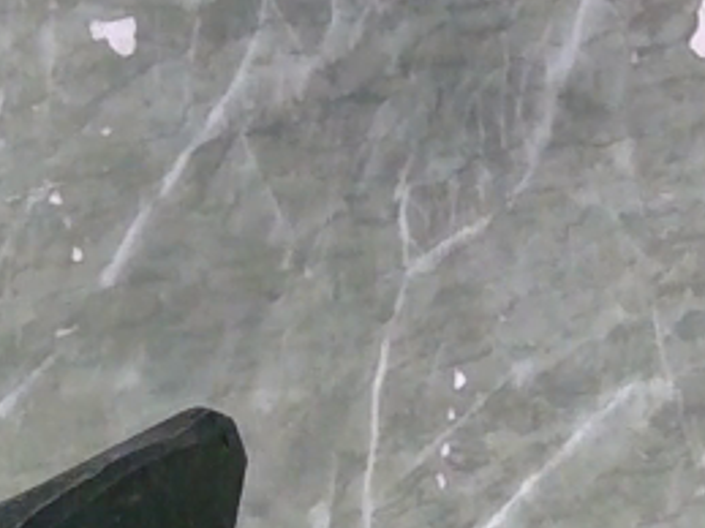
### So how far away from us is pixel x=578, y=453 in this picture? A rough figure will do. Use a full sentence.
The estimated depth of pixel x=578, y=453 from the camera is 35 cm.

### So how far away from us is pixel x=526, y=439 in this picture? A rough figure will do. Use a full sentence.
The estimated depth of pixel x=526, y=439 from the camera is 35 cm.

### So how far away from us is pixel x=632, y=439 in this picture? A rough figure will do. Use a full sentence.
The estimated depth of pixel x=632, y=439 from the camera is 36 cm.

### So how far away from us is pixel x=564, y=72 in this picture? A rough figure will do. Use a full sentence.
The estimated depth of pixel x=564, y=72 from the camera is 36 cm.

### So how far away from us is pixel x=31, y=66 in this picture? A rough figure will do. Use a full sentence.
The estimated depth of pixel x=31, y=66 from the camera is 34 cm.

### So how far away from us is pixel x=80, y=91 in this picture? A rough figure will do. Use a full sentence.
The estimated depth of pixel x=80, y=91 from the camera is 34 cm.

